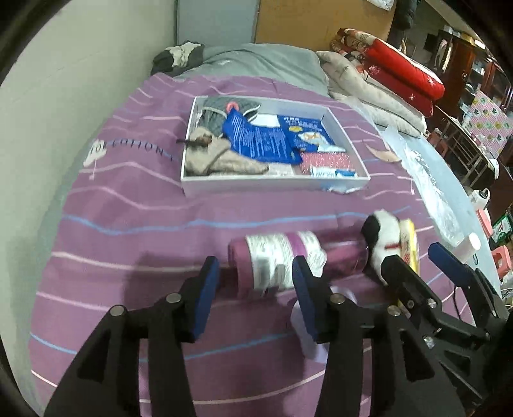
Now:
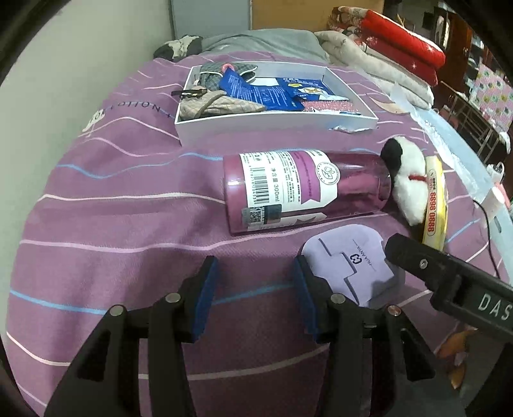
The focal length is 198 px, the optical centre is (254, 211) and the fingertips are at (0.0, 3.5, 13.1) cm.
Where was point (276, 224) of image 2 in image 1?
[274, 293]
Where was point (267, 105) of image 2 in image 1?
[268, 156]
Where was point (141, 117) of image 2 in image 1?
[145, 164]
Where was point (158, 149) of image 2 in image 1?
[164, 202]
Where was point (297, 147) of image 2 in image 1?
[294, 215]
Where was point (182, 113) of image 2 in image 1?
[188, 167]
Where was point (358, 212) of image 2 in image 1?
[342, 275]
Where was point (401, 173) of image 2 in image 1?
[378, 245]
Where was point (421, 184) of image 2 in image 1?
[395, 250]
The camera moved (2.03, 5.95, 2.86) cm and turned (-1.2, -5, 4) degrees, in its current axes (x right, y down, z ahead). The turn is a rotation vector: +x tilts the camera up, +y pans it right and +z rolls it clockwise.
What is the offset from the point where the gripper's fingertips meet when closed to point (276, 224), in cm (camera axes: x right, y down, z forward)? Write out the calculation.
In image 1: (274, 293)
Lens distortion: too large to triangulate
Depth ≈ 12.9 cm
Right of the camera = (x - centre x) · depth / focal length = (276 - 254) · 12.9 / 198 = 1.4 cm
Down from the camera = (y - centre y) · depth / focal length = (224 - 211) · 12.9 / 198 = 0.8 cm
From the fingertips = (right, down, depth) - fingertips = (1.4, 0.8, 12.9) - (0.0, 3.5, 13.1) = (1.4, -2.7, -0.2) cm
Between the fingers? no
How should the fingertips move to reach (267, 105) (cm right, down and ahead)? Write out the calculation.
In image 1: (268, 156)
Lens distortion: too large to triangulate
Depth ≈ 25.0 cm
Right of the camera ≈ 1.8 cm
Down from the camera ≈ -15.0 cm
From the fingertips = (right, down, depth) - fingertips = (1.8, -15.0, 25.0) - (0.0, 3.5, 13.1) = (1.8, -18.5, 11.9) cm
Between the fingers? no
